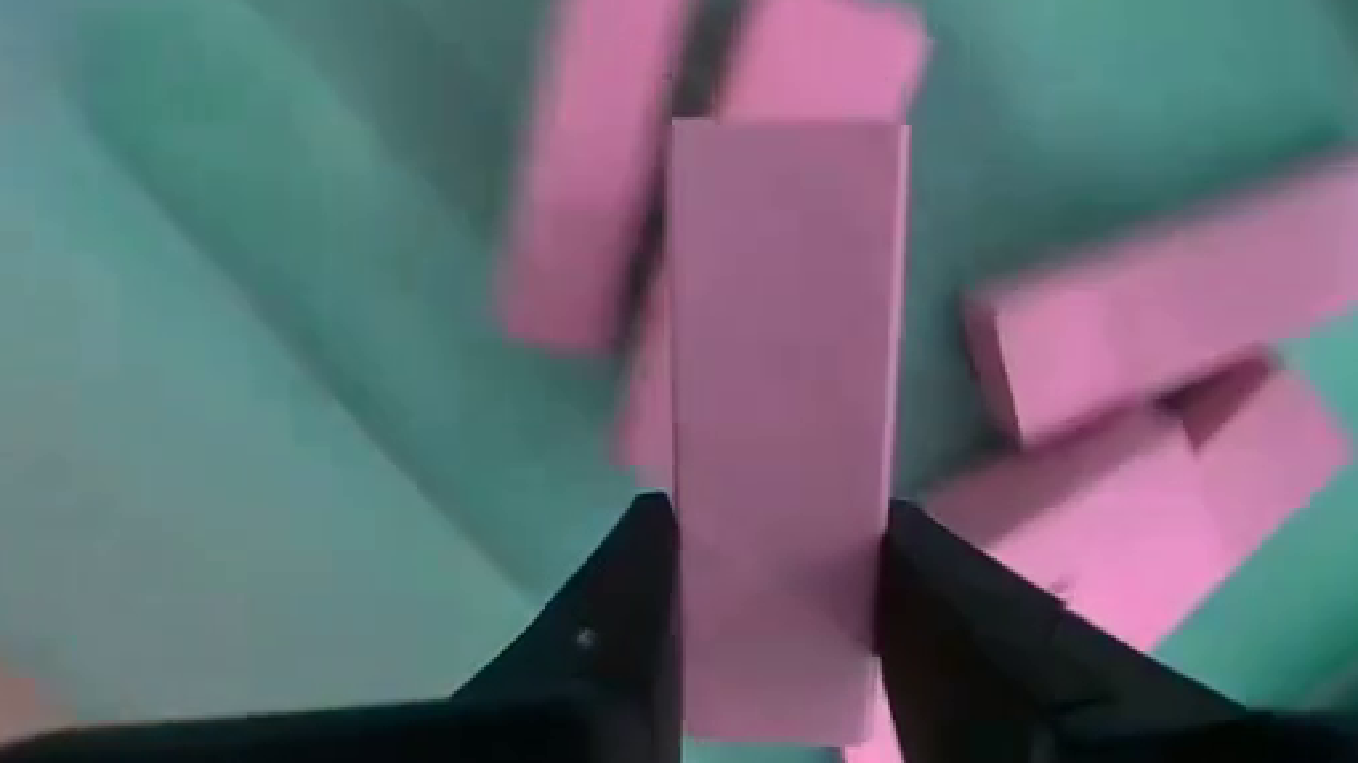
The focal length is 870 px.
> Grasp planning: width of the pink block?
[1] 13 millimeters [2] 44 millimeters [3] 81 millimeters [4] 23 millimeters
4
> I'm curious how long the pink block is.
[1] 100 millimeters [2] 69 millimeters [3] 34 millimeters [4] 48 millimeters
2
